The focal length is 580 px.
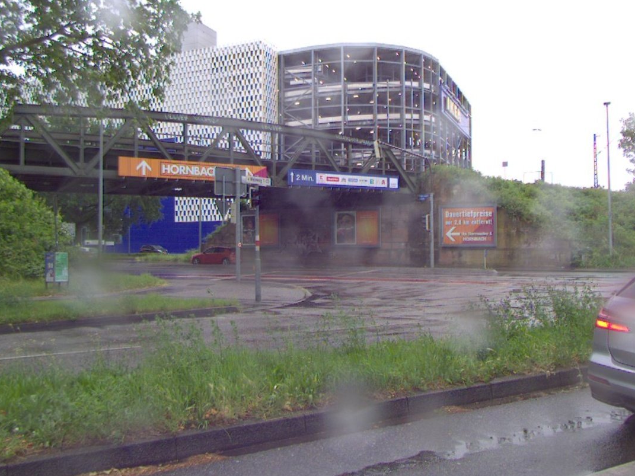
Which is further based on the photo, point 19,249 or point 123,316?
point 19,249

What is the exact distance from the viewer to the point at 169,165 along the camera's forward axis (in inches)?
1307

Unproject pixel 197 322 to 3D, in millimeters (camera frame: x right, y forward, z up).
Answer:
(-2796, 13504, -1875)

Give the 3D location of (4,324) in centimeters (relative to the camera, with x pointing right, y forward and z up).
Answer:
(-572, 1056, -152)

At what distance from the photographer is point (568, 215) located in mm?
41871

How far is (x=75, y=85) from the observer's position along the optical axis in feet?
50.1

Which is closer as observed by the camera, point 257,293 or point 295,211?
point 257,293

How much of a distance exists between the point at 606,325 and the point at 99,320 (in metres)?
9.81

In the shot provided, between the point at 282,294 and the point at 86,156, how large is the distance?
19944 mm

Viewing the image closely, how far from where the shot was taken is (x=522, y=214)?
39.5 meters

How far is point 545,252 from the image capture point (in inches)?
1530

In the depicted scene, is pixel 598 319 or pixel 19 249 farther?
pixel 19 249

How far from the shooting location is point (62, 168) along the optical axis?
100 feet

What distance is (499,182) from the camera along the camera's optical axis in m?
42.3

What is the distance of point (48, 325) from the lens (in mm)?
10996

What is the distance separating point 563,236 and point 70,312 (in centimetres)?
3430

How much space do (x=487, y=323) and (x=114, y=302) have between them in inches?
319

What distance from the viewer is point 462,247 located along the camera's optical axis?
134ft

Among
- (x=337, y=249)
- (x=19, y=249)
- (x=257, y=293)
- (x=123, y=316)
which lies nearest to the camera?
(x=123, y=316)

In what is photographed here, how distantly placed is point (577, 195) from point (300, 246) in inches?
866

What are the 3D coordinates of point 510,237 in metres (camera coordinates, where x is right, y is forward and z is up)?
(13.02, 39.82, 0.05)

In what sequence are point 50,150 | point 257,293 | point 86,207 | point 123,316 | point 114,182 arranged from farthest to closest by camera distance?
1. point 86,207
2. point 114,182
3. point 50,150
4. point 257,293
5. point 123,316

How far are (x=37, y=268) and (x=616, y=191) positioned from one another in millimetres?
48578
